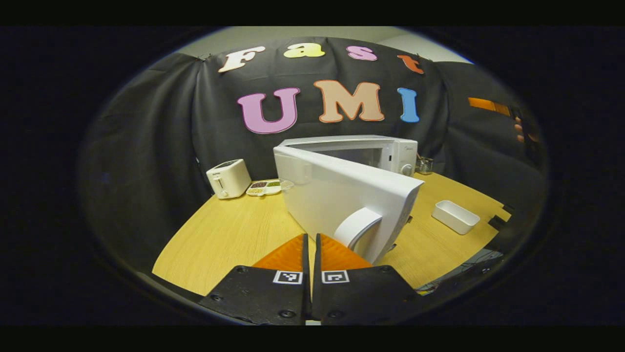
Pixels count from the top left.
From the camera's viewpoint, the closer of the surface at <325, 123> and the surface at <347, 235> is the surface at <347, 235>.
